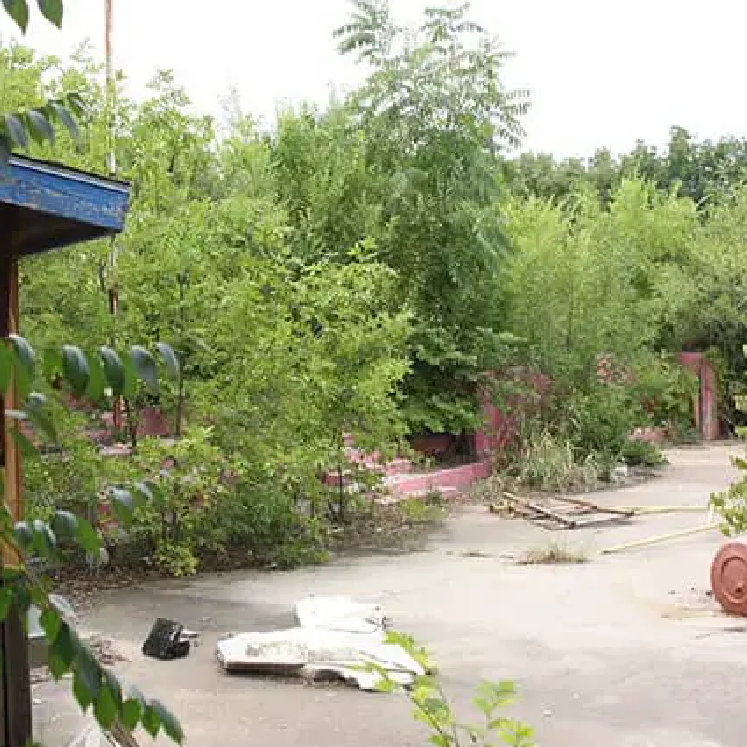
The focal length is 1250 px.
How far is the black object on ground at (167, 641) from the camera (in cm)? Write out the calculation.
Opposite edges: (142, 644), (191, 644)
Physical size ≈ 31.4 cm
Apparent size = 191 - 142 = 49 px
Distance = focal length × physical size / apparent size = 1250 × 31.4 / 49 = 801.0 cm
